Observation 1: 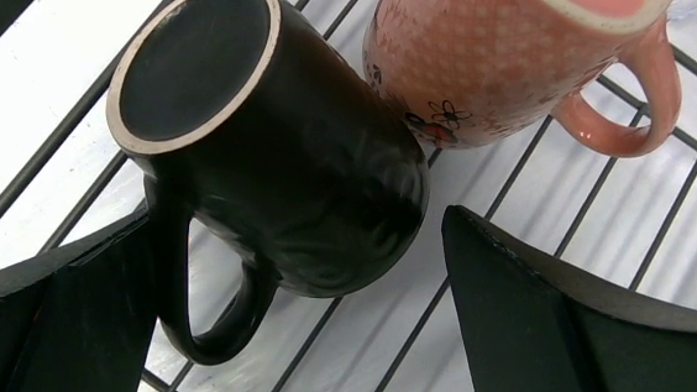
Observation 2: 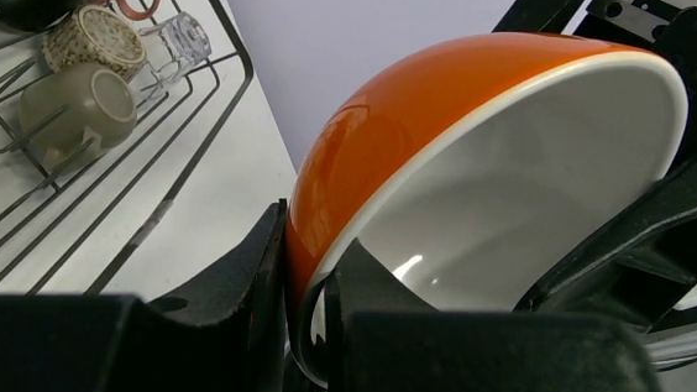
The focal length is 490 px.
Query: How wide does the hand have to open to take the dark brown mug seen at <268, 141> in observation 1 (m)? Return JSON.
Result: {"answer_m": 0.063}
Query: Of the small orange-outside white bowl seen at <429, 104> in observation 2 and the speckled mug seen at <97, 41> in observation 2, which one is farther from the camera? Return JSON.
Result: {"answer": "speckled mug"}
